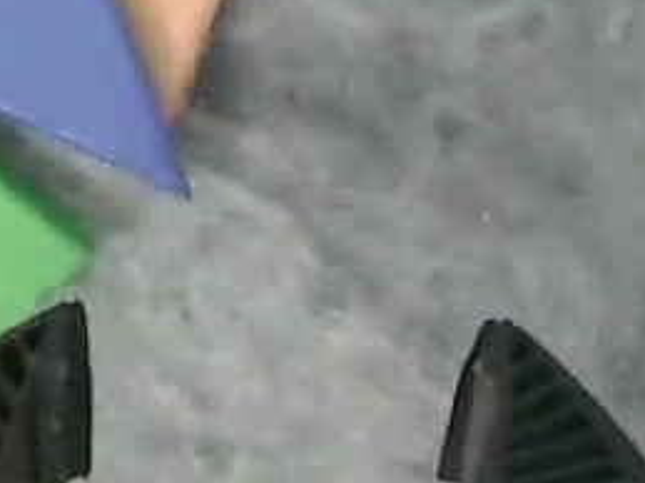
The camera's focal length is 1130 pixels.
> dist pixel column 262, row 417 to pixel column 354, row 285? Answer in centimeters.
Roughly 2.7 cm in a straight line.
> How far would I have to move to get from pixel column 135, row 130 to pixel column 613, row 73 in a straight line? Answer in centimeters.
Estimated: 7.4 cm.
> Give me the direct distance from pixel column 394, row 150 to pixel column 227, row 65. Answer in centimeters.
It's about 2.9 cm.
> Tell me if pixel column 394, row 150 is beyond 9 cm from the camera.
Yes
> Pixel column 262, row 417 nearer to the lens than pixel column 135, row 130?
No
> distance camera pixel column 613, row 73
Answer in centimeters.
Pixel column 613, row 73 sits about 17.7 cm away.
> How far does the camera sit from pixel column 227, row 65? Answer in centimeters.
Its depth is about 16.7 cm.
